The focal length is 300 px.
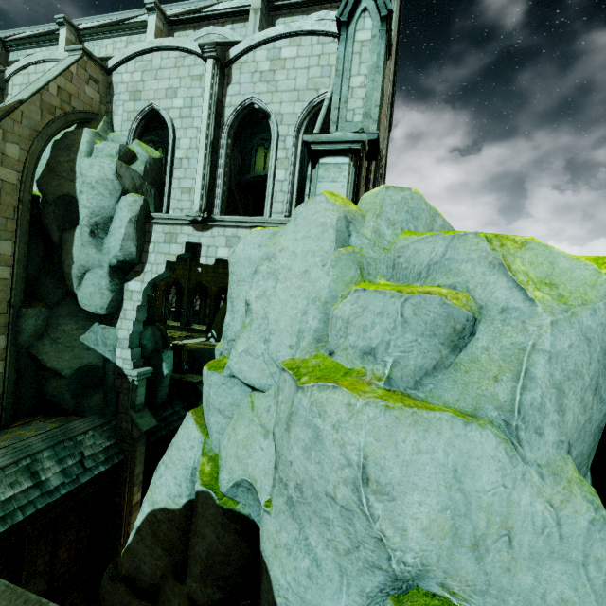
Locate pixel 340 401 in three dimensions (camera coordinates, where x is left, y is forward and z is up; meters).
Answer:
(-0.38, 3.08, -1.00)

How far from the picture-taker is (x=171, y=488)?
590 cm

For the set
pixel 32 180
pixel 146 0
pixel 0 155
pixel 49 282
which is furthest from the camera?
pixel 146 0

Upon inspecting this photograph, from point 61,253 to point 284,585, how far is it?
45.0 ft

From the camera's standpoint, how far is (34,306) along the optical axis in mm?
11203

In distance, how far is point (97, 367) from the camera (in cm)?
1259

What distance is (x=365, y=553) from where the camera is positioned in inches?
112

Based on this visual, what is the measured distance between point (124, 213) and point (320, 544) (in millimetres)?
12614

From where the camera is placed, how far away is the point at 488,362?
3.25 m

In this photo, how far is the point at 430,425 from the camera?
288cm

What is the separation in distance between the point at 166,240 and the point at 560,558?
43.6 ft

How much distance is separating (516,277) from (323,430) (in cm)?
268

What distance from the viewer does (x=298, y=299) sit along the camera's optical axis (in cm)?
501

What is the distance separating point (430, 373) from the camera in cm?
346

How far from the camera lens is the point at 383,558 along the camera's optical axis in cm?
271

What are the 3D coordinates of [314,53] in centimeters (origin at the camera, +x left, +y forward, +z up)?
(-43, 1105, 910)

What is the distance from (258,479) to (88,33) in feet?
82.5

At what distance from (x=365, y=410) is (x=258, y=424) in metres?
2.66

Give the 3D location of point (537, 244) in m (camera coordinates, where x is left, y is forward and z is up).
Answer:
(-2.86, 3.70, 0.71)

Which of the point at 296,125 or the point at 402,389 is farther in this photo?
the point at 296,125

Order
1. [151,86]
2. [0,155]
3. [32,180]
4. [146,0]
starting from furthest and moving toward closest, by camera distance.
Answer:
[146,0] → [151,86] → [32,180] → [0,155]

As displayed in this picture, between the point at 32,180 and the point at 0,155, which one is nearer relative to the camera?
the point at 0,155
